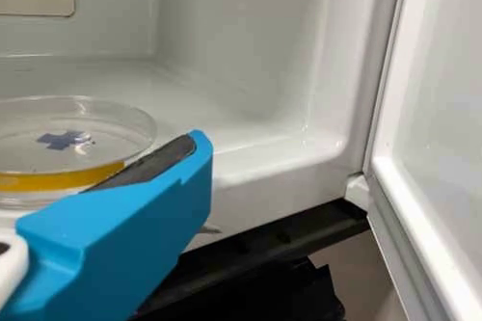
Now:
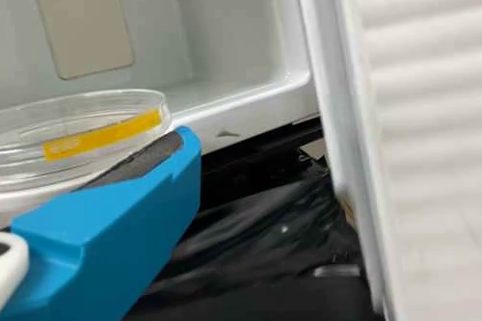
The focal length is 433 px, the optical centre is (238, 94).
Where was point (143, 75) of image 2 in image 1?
[81, 37]
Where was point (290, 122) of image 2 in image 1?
[298, 212]
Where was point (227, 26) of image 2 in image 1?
[227, 12]
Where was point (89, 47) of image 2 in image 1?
out of view
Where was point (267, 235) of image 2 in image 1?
out of view
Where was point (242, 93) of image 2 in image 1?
[235, 140]
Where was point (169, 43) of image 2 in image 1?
[130, 1]
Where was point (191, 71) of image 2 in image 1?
[150, 47]
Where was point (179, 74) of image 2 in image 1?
[133, 48]
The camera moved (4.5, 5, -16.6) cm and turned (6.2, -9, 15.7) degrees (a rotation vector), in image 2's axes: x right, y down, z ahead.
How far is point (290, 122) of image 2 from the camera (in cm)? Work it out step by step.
Same point in image 1: (298, 212)
Lens distortion: small
Without the rotation = (298, 212) rotated by (-6.2, 9, -15.7) degrees = (411, 237)
Disparity in x = 411 - 290 = 121 px
Pixels from centre = 411 - 238 = 173 px
Depth = (focal length * move right - pixels from centre * move ahead) / disparity = (433 * 4.5 - 173 * (-16.6)) / 121 = (1948.5 - (-2871.8)) / 121 = 4820.3 / 121 = 39.8 cm
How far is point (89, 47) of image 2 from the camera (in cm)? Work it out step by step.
Same point in image 1: out of view, so can't triangulate
Depth ~ 56.2 cm
